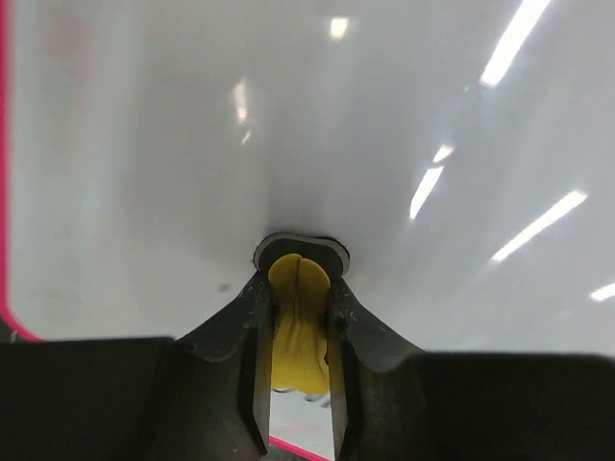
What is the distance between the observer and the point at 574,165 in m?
0.116

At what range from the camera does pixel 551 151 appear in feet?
0.375

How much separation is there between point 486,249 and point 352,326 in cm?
6.9

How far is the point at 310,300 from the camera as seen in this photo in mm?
124

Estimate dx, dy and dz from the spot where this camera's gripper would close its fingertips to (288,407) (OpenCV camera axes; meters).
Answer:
(-0.008, 0.069, 0.040)

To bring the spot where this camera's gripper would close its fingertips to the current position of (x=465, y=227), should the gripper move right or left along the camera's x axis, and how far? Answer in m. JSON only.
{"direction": "right", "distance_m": 0.056}

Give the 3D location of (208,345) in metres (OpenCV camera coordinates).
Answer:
(-0.021, 0.024, 0.079)

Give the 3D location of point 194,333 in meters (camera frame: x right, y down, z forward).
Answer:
(-0.027, 0.024, 0.089)

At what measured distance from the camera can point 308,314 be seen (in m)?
0.125

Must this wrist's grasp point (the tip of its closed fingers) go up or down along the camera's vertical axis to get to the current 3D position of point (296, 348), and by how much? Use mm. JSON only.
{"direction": "down", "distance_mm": 19}

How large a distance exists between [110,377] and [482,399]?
0.108 ft

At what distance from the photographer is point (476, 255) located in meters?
0.136

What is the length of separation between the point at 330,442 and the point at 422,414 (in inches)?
8.00

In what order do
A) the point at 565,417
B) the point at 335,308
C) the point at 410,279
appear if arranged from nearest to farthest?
the point at 565,417 < the point at 335,308 < the point at 410,279

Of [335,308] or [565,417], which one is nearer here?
[565,417]

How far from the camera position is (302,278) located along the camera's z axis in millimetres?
123

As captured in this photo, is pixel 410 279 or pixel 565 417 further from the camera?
pixel 410 279

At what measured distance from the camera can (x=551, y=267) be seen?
0.461 ft

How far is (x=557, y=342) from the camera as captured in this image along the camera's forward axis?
168mm

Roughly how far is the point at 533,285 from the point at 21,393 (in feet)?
0.527

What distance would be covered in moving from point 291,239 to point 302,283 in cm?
2.0

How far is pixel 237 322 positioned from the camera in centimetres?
9.5

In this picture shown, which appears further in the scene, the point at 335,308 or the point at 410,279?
the point at 410,279

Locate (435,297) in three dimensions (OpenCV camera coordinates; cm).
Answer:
(5.0, 2.5, 14.7)

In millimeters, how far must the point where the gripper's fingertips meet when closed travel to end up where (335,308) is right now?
41

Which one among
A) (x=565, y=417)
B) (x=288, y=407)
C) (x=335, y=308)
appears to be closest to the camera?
(x=565, y=417)
